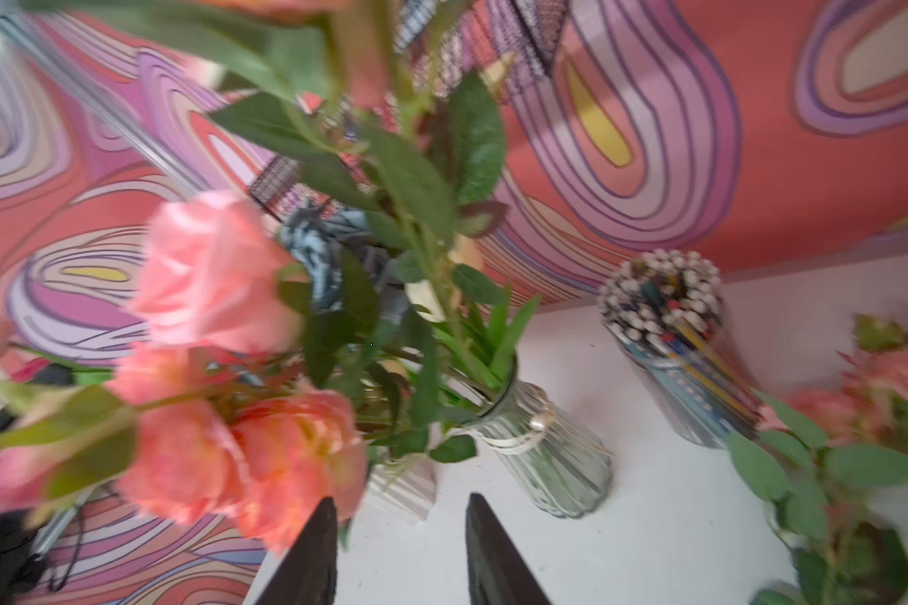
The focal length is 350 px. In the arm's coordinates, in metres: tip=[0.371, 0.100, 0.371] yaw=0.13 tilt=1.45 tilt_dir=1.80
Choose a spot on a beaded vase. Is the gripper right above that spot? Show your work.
Beaded vase: at (555, 455)
Spot straight below the gripper: below the image
Error right in the image: about -0.025 m
Error up in the image: about 0.172 m
Image right, in the arm's axes = (cos(yaw), sin(yaw)) = (cos(0.13), sin(0.13)) = (0.992, 0.130)
Image up, in the arm's axes = (-sin(yaw), cos(yaw)) = (-0.130, 0.992)
Move = error right * image right + error up * image up = -0.025 * (0.992, 0.130) + 0.172 * (-0.130, 0.992) = (-0.047, 0.167) m
Target = tip + move = (0.371, 0.100) + (-0.047, 0.167) = (0.324, 0.267) m
Distance to move = sqrt((-0.047)^2 + 0.167^2) = 0.173 m
Lined up (within 0.02 m)? 0.173 >= 0.02, so no
